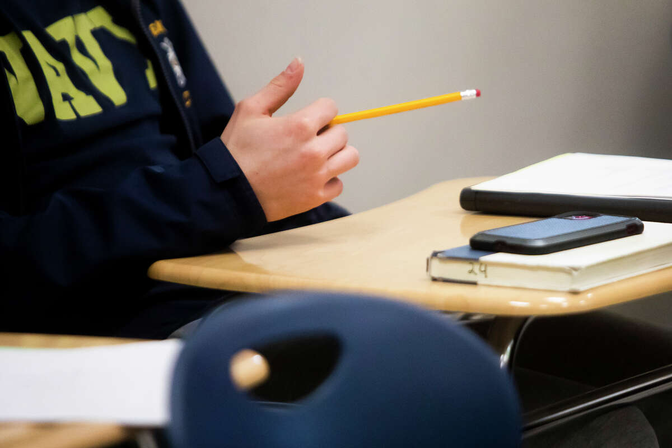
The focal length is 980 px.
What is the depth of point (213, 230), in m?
0.754
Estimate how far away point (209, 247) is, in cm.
77.0
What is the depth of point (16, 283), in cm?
74.7
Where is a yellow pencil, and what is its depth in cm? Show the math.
Pixel: (406, 106)
Opposite edges: (329, 122), (480, 91)
Span in pixels = sqrt((480 - 329)^2 + (122 - 91)^2) = 154 px
Physical span ≈ 12.6 cm
Distance = focal length * physical span / span in pixels = 980 * 12.6 / 154 = 80.2 cm
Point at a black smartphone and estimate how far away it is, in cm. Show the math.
Pixel: (556, 233)
Opposite edges: (469, 243), (642, 224)
Span in pixels = sqrt((642 - 469)^2 + (243 - 224)^2) = 174 px
Physical span ≈ 11.9 cm
Distance = focal length * physical span / span in pixels = 980 * 11.9 / 174 = 67.0 cm
